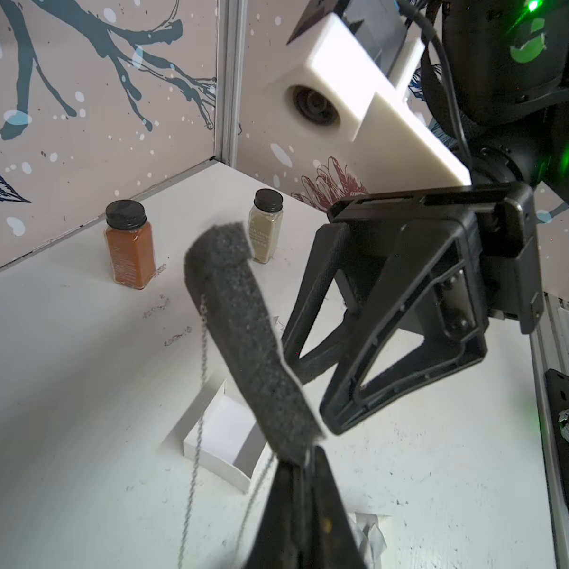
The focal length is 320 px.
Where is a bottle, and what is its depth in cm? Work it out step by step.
Pixel: (130, 243)
Edges: (124, 200), (134, 288)
Apparent span = √((134 − 124)² + (288 − 200)²) = 89 px
True span ≈ 11.0 cm
Depth = focal length × true span / apparent span = 320 × 11.0 / 89 = 39.6 cm
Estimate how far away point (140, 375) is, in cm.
35.8
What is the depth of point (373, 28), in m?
0.105
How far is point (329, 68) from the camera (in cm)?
9.8
